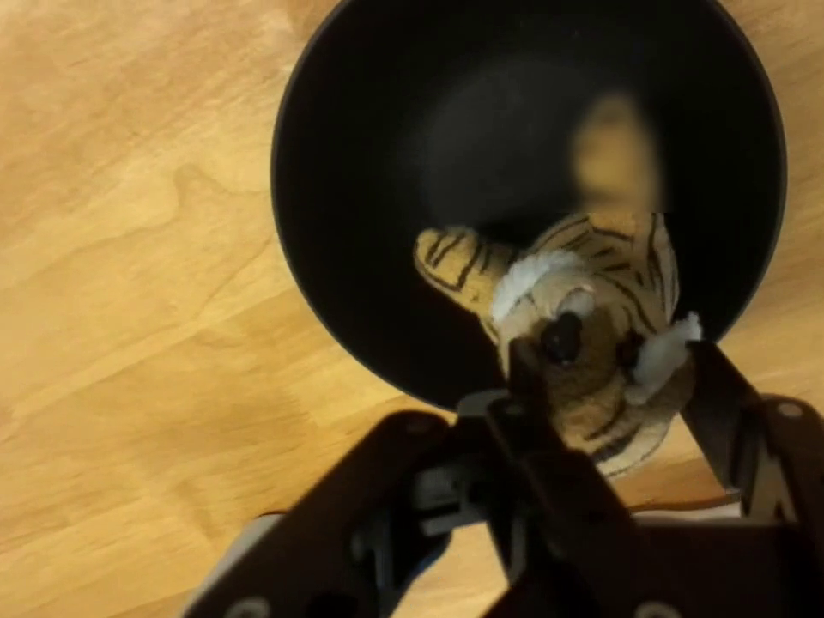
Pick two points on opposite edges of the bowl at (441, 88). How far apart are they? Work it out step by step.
True size ≈ 16.9 cm
Edge pixels: (274, 204), (783, 204)
Size in the image = 783 - 274 = 509 px
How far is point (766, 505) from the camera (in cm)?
10.7
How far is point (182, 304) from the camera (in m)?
0.315
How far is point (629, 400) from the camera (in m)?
0.157
